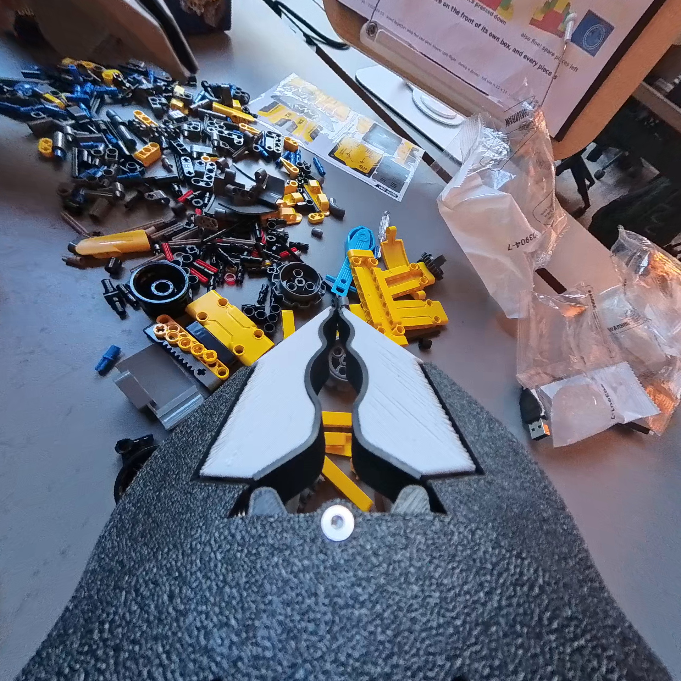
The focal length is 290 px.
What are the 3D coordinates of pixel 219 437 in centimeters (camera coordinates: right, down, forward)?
(-3.0, 2.4, 7.2)

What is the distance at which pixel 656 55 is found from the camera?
0.280m

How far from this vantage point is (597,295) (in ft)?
1.000

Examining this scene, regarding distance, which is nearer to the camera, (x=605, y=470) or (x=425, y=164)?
(x=605, y=470)

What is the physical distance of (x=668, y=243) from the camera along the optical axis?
4.987 ft

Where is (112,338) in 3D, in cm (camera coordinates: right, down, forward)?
(-13.3, -0.1, 16.7)

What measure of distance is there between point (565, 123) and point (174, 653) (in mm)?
471

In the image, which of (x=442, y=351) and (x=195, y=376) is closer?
(x=195, y=376)

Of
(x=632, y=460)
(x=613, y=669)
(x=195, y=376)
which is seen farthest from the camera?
(x=632, y=460)

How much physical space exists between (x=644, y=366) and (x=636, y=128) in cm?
139.8

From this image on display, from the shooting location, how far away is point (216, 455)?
6.7 centimetres

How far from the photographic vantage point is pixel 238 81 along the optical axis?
0.318 m

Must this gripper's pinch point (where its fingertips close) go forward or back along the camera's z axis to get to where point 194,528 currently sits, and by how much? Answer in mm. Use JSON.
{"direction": "back", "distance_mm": 99}

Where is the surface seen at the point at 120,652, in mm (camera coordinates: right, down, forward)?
(-29, 41, 38)

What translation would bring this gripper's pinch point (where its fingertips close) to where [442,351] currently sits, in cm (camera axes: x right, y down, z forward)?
(8.5, 2.3, 8.3)

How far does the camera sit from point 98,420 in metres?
0.148

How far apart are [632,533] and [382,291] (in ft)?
0.849

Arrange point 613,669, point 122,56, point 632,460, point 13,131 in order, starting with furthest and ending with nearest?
point 122,56 > point 632,460 > point 13,131 > point 613,669

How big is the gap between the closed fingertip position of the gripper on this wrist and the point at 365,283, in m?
0.076

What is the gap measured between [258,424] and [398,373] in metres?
0.046

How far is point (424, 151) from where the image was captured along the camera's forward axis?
0.373 metres

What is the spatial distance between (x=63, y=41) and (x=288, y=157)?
0.160 meters

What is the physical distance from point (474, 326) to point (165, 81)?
14.53 inches

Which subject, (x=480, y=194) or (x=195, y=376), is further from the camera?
(x=480, y=194)

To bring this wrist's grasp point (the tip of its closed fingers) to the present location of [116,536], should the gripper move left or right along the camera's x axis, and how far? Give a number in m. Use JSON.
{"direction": "left", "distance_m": 0.041}

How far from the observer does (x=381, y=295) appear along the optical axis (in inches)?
8.79

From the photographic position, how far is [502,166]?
229mm
